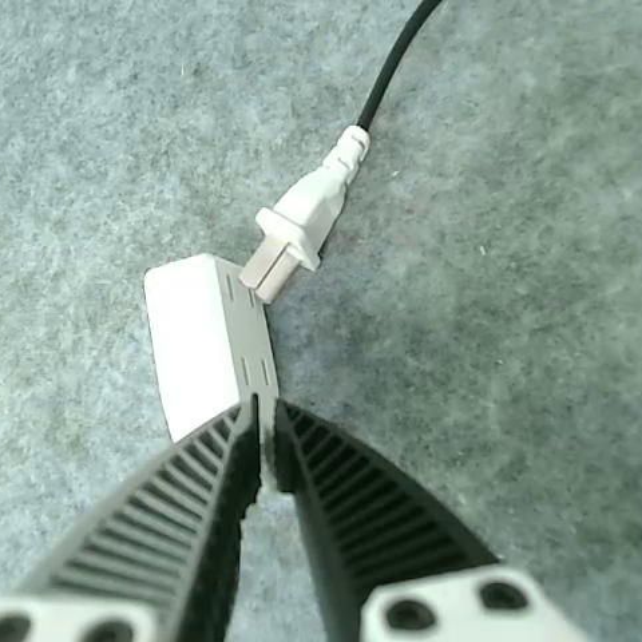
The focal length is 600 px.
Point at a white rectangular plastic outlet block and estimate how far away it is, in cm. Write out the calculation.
Position in the image: (206, 320)
Opposite edges: (155, 355), (268, 338)
Size in pixels = sqrt((268 - 155)**2 + (355 - 338)**2) = 114 px
Actual size ~ 3.0 cm
Distance = focal length * actual size / size in pixels = 600 * 3.0 / 114 = 15.8 cm
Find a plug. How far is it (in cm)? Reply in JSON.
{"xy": [296, 226], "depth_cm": 15.5}
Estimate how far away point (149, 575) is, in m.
0.079
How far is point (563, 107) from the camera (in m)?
0.154
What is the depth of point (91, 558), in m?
0.082
